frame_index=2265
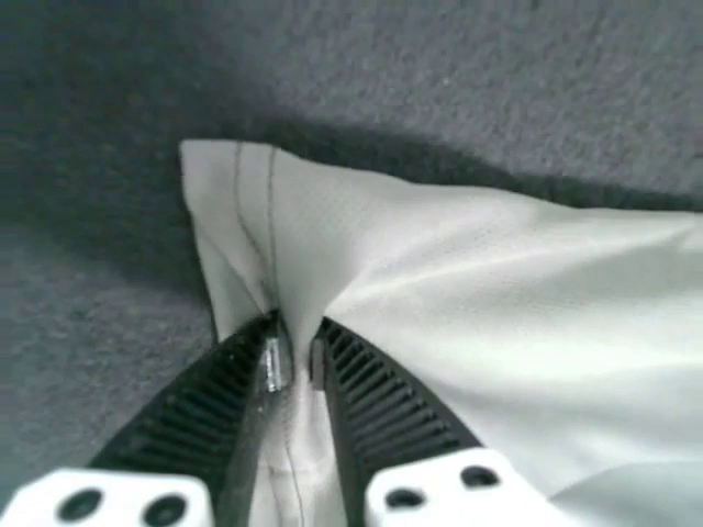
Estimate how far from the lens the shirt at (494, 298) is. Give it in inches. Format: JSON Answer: {"estimate_in": 5.7}
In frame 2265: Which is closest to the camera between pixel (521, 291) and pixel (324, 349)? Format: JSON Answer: {"estimate": "pixel (324, 349)"}
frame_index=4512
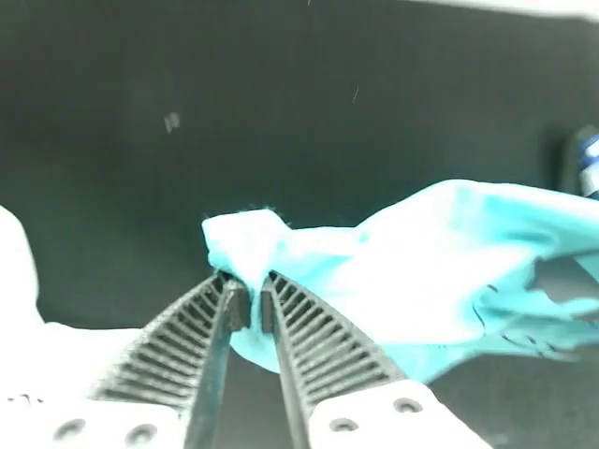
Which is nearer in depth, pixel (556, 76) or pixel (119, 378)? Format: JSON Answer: {"estimate": "pixel (119, 378)"}
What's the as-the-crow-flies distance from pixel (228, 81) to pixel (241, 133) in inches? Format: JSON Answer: {"estimate_in": 2.3}
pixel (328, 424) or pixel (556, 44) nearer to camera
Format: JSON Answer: {"estimate": "pixel (328, 424)"}
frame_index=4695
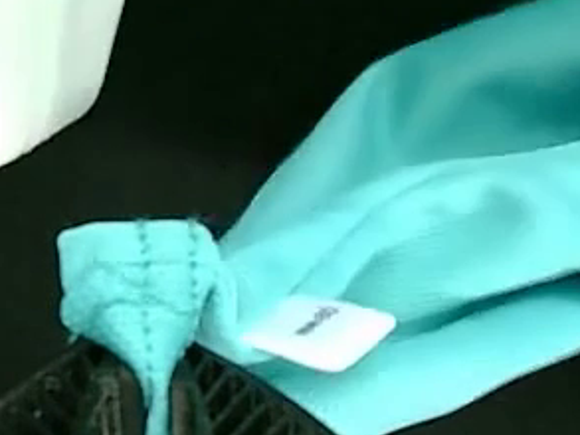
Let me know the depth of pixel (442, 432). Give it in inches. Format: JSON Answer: {"estimate_in": 9.4}
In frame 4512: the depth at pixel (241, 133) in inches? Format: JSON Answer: {"estimate_in": 15.3}
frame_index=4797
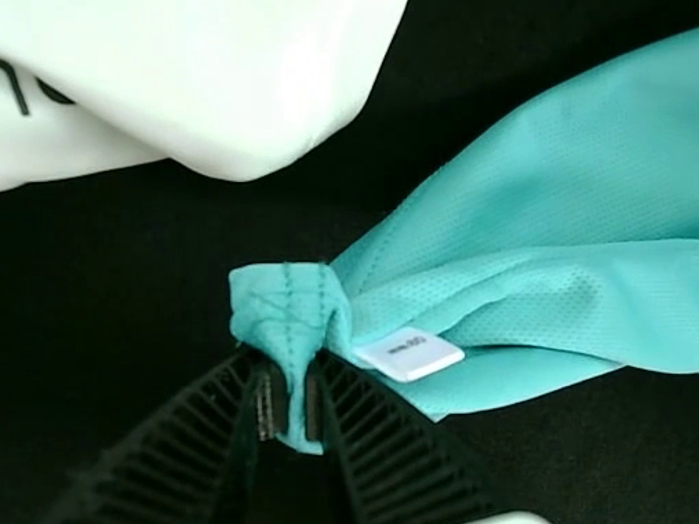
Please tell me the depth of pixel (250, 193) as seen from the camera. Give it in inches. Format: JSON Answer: {"estimate_in": 7.1}
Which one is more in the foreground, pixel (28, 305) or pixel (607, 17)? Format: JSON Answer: {"estimate": "pixel (607, 17)"}
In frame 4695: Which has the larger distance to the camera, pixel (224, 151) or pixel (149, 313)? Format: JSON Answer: {"estimate": "pixel (224, 151)"}
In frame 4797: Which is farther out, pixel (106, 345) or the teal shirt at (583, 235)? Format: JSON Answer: {"estimate": "pixel (106, 345)"}
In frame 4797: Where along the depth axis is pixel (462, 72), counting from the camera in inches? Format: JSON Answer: {"estimate_in": 6.6}
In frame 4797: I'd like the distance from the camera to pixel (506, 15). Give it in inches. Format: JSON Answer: {"estimate_in": 6.4}
